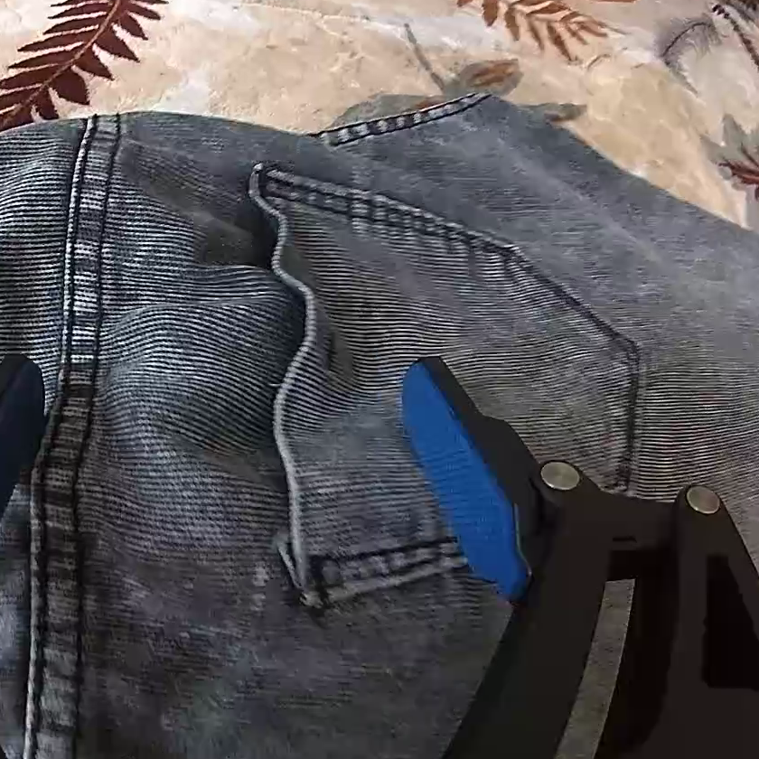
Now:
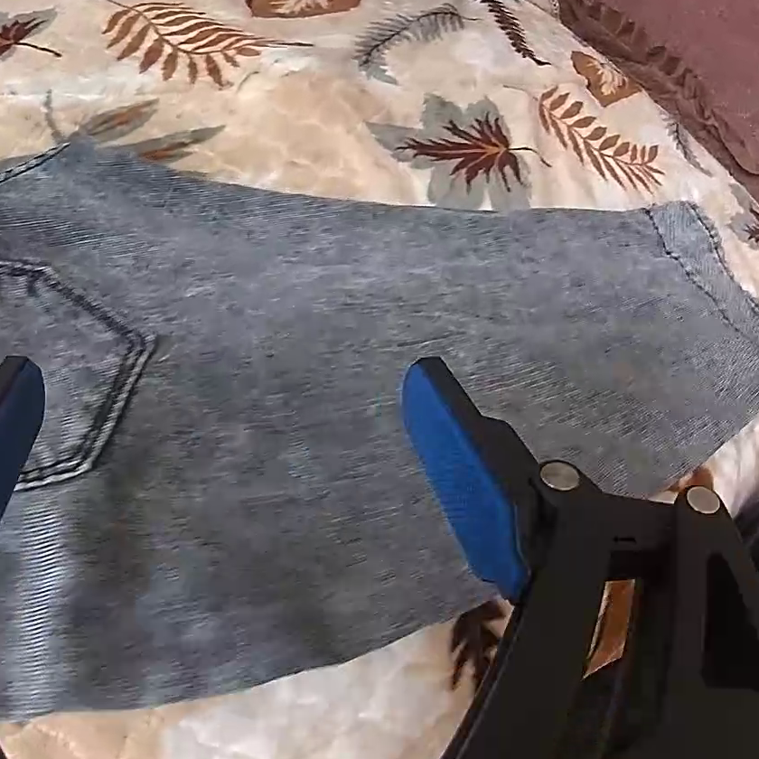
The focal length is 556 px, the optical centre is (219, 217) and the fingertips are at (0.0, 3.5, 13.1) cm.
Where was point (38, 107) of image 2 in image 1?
[402, 40]
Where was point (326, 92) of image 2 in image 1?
[668, 94]
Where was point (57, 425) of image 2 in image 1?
[600, 443]
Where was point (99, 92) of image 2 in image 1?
[458, 39]
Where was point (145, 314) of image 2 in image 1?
[617, 315]
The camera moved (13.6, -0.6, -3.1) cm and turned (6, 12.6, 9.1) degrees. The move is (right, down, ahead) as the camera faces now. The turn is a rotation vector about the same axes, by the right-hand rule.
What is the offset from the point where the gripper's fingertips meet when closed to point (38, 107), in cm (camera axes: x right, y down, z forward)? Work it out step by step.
In image 1: (402, 40)
Lens distortion: too large to triangulate
Depth ~ 33.5 cm
Right of the camera ~ -11.5 cm
Down from the camera ~ -7.0 cm
Offset = (right, down, depth) - fingertips = (-11.5, -7.0, 33.5) - (0.0, 3.5, 13.1) = (-11.5, -10.5, 20.4) cm
Would the fingertips close on that exact spot? no
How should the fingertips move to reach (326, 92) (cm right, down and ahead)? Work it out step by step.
In image 1: (668, 94)
Lens distortion: too large to triangulate
Depth ~ 35.1 cm
Right of the camera ~ 7.0 cm
Down from the camera ~ -8.1 cm
Offset = (right, down, depth) - fingertips = (7.0, -8.1, 35.1) - (0.0, 3.5, 13.1) = (7.0, -11.6, 22.0) cm
Would the fingertips close on that exact spot? no
